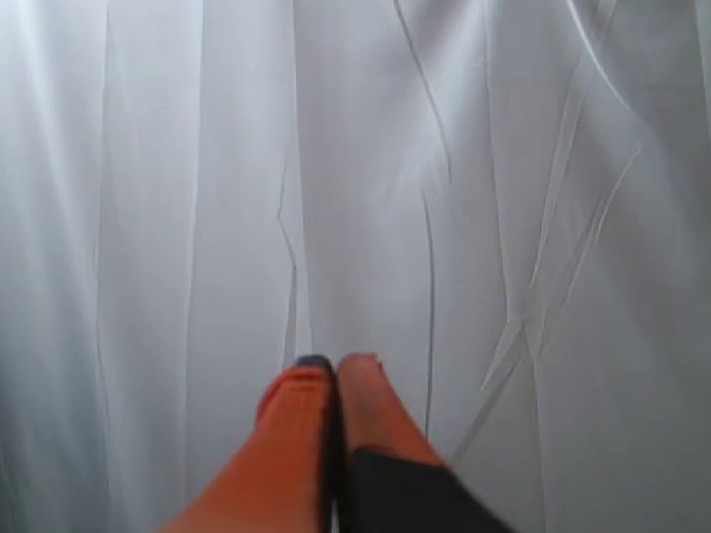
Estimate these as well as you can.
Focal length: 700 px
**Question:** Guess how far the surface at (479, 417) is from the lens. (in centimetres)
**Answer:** About 84.2 cm.

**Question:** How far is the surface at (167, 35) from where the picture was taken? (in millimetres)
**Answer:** About 818 mm.

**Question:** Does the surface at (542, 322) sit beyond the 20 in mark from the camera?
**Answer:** Yes.

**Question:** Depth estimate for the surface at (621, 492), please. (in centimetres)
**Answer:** About 85.5 cm.

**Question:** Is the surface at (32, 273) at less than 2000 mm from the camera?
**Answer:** Yes.

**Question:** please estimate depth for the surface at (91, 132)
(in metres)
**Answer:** About 0.803 m.

